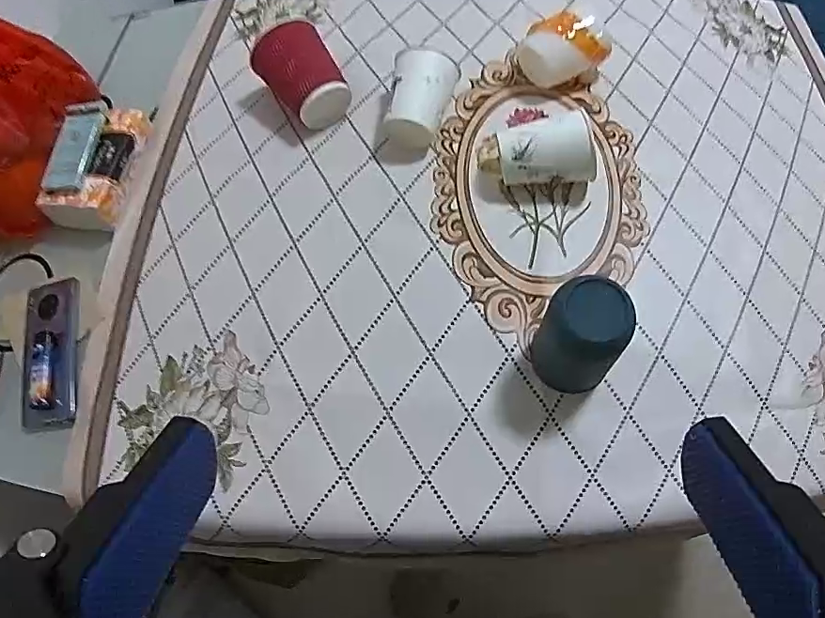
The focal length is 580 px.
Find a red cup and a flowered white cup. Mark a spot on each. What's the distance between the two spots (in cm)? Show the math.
Red cup: pixel (299, 73), depth ≈ 56.8 cm
Flowered white cup: pixel (543, 146), depth ≈ 52.2 cm
Gap across the image ≈ 25.8 cm
Depth gap = 56.8 − 52.2 = 4.6 cm
Straight-line distance = √(gap across the image² + depth gap²) = √(25.8² + 4.6²) = 26.2 cm
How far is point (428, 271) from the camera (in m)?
0.53
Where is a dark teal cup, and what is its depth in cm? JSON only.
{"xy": [581, 334], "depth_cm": 38.8}
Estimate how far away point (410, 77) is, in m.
0.56
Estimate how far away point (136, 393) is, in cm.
47.5
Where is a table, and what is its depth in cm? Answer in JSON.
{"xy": [302, 367], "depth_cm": 48.7}
